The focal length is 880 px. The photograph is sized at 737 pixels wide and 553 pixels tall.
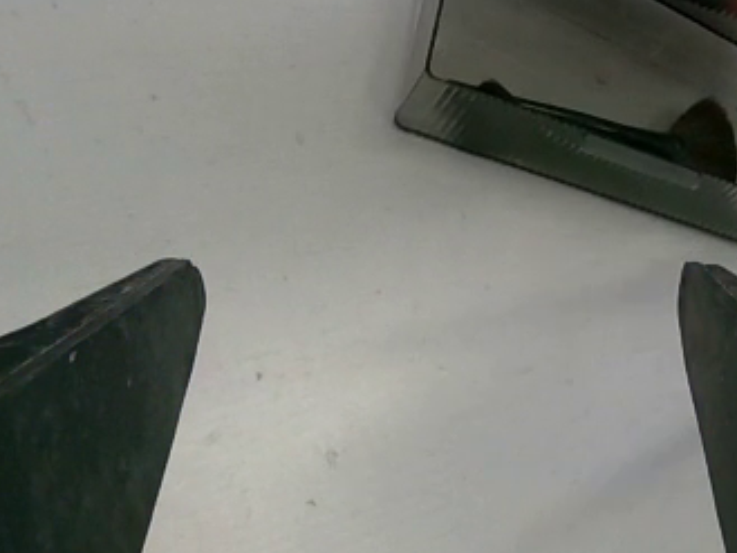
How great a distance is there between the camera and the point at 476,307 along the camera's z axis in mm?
424

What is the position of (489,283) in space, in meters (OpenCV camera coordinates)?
(0.060, 0.003, 0.432)

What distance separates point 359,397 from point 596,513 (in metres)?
0.122

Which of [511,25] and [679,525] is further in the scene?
[511,25]

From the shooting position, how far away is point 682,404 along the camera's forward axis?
1.449 ft

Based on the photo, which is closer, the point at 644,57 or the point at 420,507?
the point at 420,507

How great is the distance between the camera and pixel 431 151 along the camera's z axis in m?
0.452

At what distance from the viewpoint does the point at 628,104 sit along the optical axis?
508 millimetres

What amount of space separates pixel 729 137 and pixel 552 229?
14.2 cm

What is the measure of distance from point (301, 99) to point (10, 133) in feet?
0.432

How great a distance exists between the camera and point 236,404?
372 millimetres

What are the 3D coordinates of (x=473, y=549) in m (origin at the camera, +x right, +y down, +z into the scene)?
(0.045, 0.114, 0.380)

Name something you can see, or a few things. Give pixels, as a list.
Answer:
- black fan-headed brush [675, 142]

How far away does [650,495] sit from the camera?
416 mm

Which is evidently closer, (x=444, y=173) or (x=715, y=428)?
(x=715, y=428)

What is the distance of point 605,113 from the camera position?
50.0cm

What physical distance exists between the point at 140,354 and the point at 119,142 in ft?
0.940

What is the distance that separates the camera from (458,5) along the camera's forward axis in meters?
0.495
